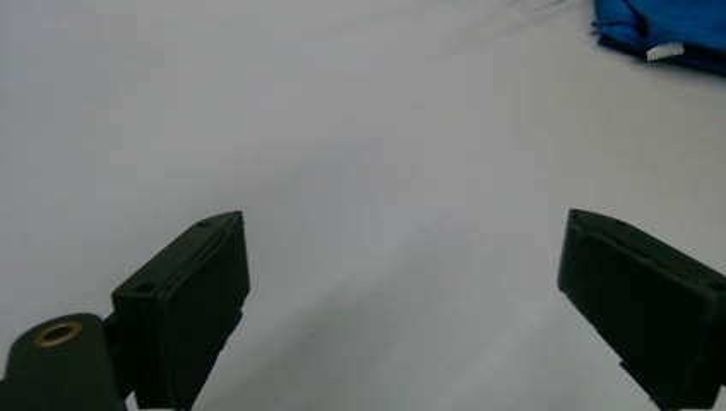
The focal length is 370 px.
Q1. Find the depth of pixel (16, 187). (in inches) Format: JSON
A1. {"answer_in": 6}

Q2. how far away is the small white tag at pixel (666, 52) from the camera in this shot
(in inches) Format: JSON
A2. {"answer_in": 10}

Q3. What's the depth of pixel (380, 327) in this frame in inches? Format: JSON
A3. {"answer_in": 5}

Q4. Do you think pixel (622, 131) or pixel (295, 220) is closer to the camera? Format: JSON
A4. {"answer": "pixel (295, 220)"}

Q5. Estimate how far from the lens pixel (641, 223) is. (in inches) Format: JSON
A5. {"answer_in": 7}

